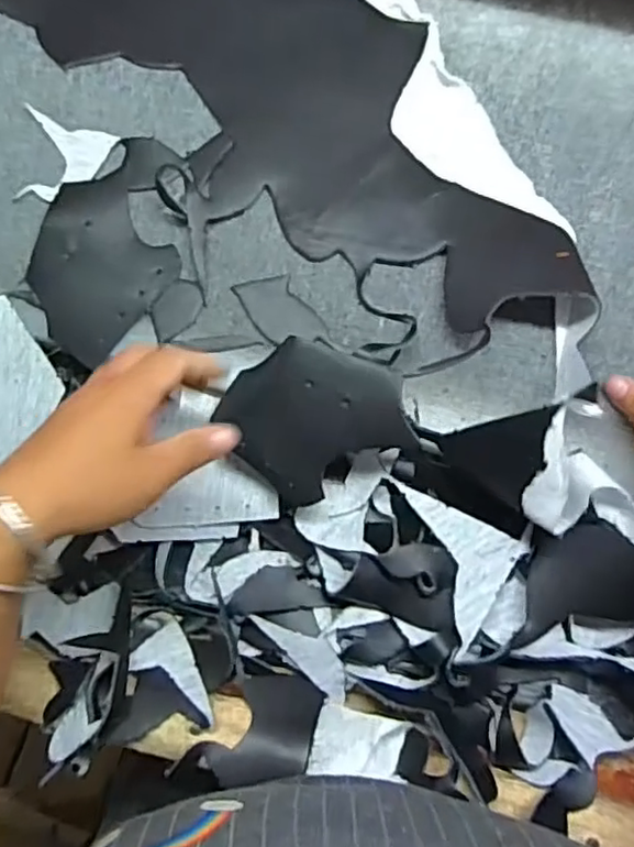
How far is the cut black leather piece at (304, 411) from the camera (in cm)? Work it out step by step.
Edge pixels: (252, 470), (393, 372)
Actual size: about 11.0 cm
Size in pixels = sqrt((393 - 252)^2 + (470 - 372)^2) = 172 px
Focal length: about 700 px
Depth = focal length * actual size / size in pixels = 700 * 11.0 / 172 = 44.8 cm
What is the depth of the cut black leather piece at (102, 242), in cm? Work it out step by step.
Edge pixels: (182, 161), (47, 325)
Actual size: about 14.9 cm
Size in pixels = sqrt((182 - 47)^2 + (325 - 161)^2) = 212 px
Depth = focal length * actual size / size in pixels = 700 * 14.9 / 212 = 49.2 cm
